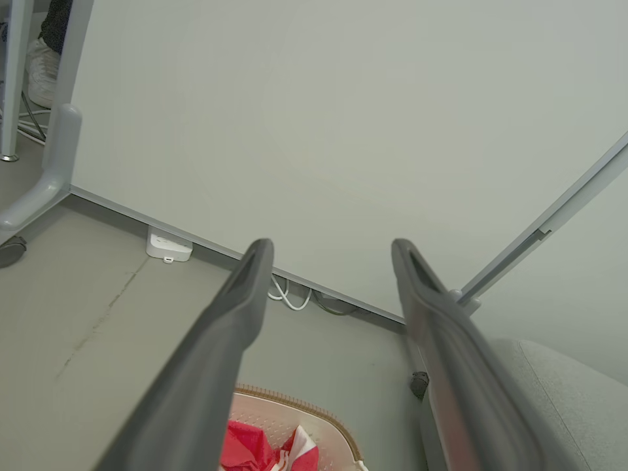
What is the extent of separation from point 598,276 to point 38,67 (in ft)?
5.64

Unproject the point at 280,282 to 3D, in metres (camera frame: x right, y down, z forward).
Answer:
(-0.090, 0.125, 0.875)

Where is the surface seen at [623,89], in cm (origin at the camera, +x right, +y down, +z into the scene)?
(60.4, -28.5, 54.5)

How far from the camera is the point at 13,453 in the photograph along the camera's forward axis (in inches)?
16.10

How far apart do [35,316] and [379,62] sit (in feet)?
2.32

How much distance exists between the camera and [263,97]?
572mm

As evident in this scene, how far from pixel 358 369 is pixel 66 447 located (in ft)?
1.85

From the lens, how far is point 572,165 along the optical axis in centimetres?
63.5

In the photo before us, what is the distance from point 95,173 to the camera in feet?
2.16

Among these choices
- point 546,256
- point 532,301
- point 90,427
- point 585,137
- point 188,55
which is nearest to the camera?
point 90,427

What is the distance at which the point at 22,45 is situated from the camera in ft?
2.09

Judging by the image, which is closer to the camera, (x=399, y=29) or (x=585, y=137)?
(x=399, y=29)

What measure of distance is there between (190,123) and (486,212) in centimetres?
65.1

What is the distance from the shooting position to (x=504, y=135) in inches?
23.75

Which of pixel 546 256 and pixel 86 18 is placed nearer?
pixel 86 18

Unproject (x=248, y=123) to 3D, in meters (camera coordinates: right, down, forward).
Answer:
(-0.120, -0.209, 0.599)

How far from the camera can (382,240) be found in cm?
74.9

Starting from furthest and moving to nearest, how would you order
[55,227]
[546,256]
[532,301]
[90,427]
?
[532,301]
[546,256]
[55,227]
[90,427]

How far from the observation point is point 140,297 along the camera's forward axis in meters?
0.66

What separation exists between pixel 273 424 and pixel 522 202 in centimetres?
67.5

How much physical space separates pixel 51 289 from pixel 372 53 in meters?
0.69

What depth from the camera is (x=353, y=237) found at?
0.74 meters

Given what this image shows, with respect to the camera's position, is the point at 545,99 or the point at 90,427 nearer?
the point at 90,427
